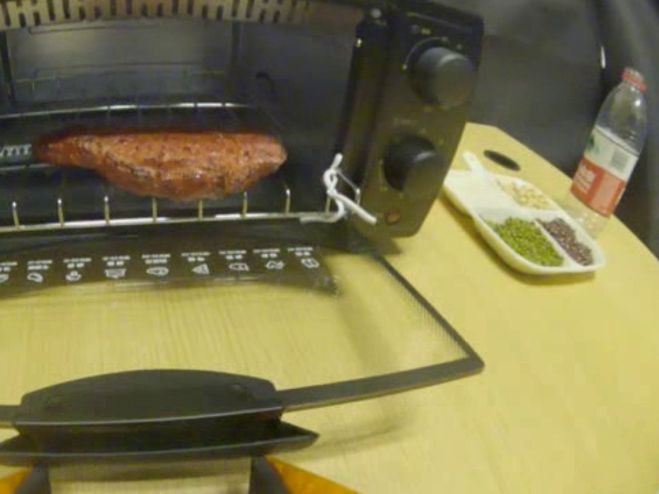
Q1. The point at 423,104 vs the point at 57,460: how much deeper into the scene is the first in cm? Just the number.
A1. 14.3

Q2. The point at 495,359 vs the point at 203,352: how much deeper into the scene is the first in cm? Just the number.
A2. 5.9

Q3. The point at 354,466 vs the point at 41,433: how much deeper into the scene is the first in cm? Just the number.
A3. 8.6

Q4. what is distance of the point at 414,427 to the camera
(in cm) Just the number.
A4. 22.3

